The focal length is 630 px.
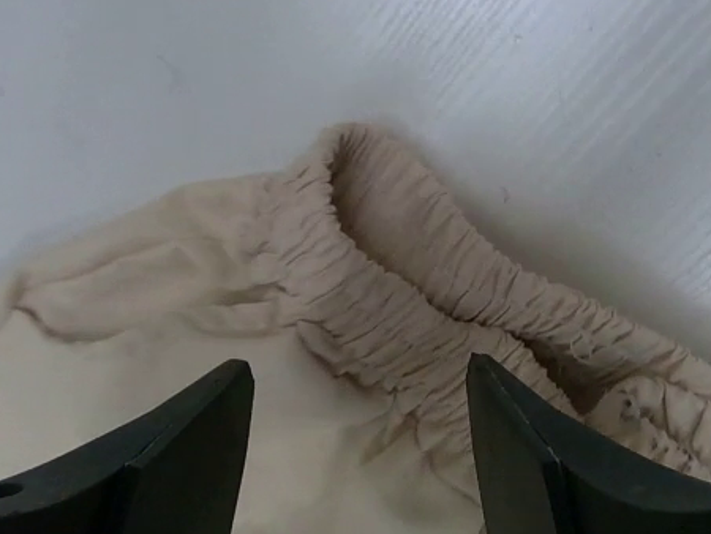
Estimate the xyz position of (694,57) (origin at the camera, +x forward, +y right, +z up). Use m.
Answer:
(0.164, 0.090, 0.056)

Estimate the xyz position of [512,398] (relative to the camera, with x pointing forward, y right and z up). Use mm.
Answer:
(110, 28, -24)

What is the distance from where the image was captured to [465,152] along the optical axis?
0.190 metres

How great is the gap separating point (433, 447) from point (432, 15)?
0.440 ft

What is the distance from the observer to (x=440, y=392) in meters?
0.195

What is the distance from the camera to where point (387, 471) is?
21.3 centimetres

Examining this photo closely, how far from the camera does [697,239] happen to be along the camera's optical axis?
0.178m

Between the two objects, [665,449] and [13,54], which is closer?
[665,449]

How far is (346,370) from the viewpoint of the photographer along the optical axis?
0.661 feet

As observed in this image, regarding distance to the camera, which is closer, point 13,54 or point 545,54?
point 545,54

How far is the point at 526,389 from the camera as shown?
116 mm

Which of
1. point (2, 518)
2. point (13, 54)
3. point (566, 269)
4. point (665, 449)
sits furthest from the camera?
point (13, 54)

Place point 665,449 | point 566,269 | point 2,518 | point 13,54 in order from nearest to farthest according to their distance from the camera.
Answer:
1. point 2,518
2. point 665,449
3. point 566,269
4. point 13,54

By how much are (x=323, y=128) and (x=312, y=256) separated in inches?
1.66

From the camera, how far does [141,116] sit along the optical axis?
21.9 centimetres

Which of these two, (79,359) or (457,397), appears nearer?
(457,397)

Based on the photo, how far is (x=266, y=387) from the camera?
0.218 m

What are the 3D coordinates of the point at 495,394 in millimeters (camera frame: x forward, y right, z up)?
(113, 26, -23)

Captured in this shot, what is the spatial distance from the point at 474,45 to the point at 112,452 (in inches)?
5.69

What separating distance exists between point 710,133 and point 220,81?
0.486ft

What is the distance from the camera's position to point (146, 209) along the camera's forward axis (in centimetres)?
22.6

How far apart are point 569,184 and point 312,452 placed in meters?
0.126

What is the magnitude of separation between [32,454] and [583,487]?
0.269 m
